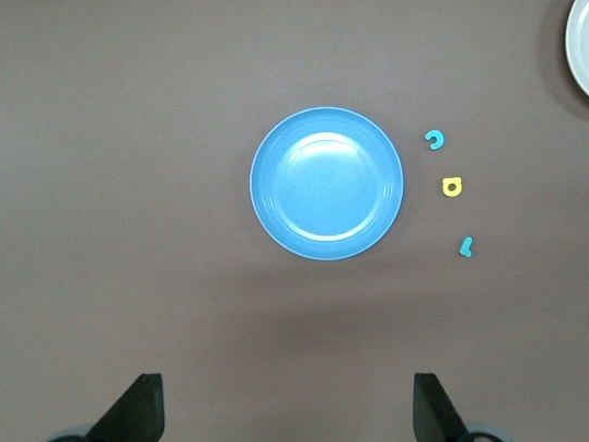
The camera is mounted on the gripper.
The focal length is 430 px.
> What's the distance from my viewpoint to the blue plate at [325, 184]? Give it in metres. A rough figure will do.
0.56 m
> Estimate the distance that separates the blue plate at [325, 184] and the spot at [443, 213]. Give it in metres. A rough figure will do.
0.16 m
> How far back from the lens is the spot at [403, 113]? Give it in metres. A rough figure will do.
0.55 m
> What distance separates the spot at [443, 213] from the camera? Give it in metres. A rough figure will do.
0.56 m
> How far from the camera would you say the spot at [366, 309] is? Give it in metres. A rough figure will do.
0.58 m
